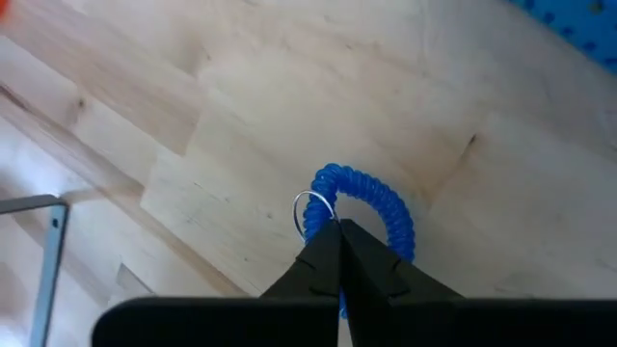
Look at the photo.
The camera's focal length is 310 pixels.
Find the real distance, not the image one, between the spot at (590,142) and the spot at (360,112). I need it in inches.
I get 3.1 in.
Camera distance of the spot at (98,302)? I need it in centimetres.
Approximately 21.4 cm.
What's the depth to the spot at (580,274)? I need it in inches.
The camera is 4.1 in from the spot at (580,274).
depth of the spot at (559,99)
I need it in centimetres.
It's about 10.3 cm away.
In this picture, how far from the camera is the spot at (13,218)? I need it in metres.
Close to 0.248 m.
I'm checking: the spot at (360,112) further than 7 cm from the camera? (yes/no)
Yes
